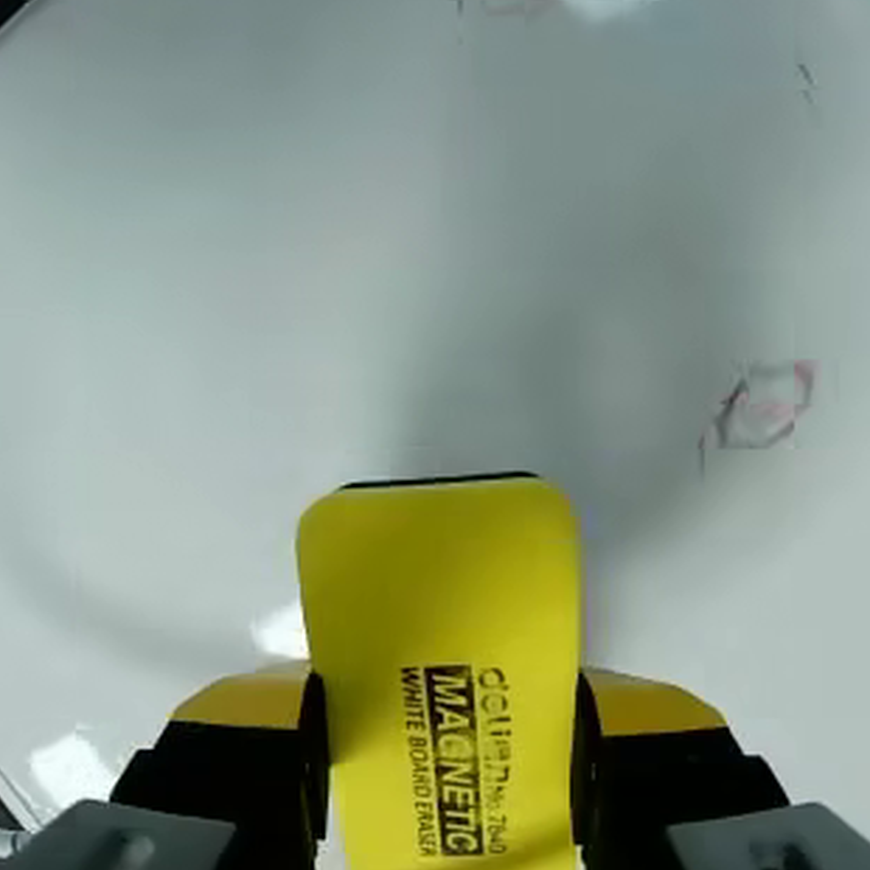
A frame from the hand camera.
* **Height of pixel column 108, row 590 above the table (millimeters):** 0
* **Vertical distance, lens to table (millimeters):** 165
